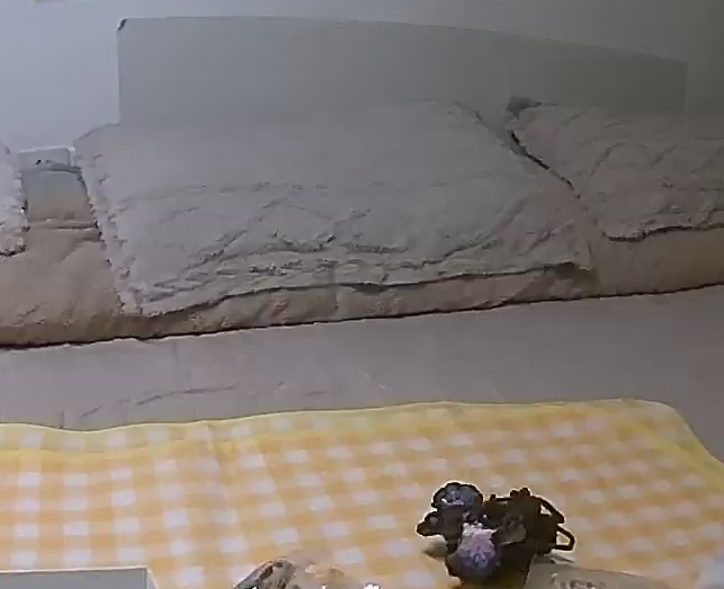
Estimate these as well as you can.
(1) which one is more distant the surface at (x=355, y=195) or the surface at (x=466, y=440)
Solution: My answer is the surface at (x=355, y=195).
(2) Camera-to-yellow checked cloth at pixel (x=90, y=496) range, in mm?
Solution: The yellow checked cloth at pixel (x=90, y=496) sits about 631 mm away.
